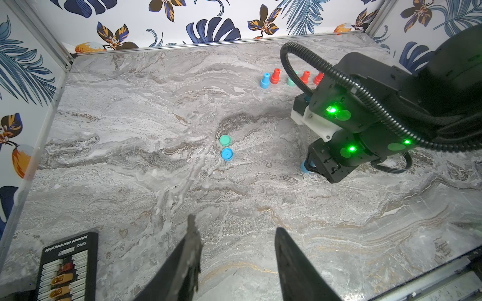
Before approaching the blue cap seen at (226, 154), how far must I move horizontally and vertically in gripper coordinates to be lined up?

Left 2.4 cm; down 10.7 cm

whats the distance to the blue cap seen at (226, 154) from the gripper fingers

28.8 cm

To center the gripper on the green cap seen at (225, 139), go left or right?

Left

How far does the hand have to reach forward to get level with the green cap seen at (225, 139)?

30.0 cm

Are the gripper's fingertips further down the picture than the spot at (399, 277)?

No

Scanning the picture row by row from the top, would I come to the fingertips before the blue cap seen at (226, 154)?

No

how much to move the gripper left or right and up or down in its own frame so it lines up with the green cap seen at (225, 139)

Left 2.9 cm; down 8.9 cm

